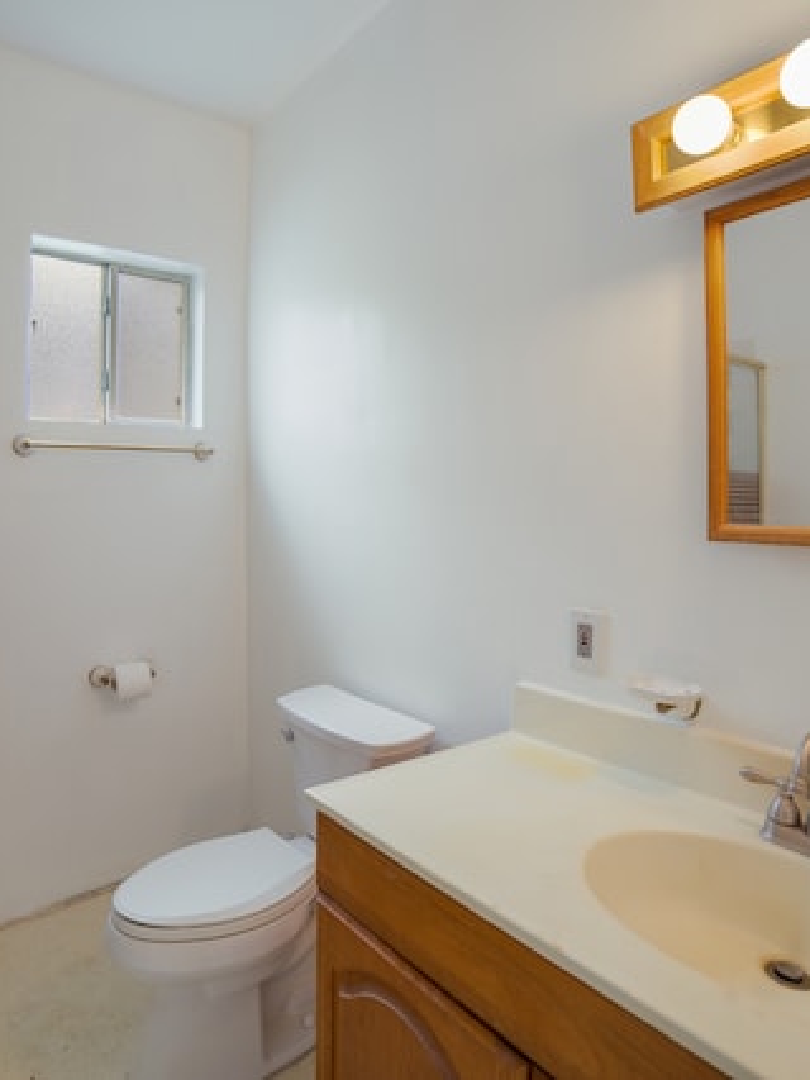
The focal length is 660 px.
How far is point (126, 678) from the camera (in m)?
2.064
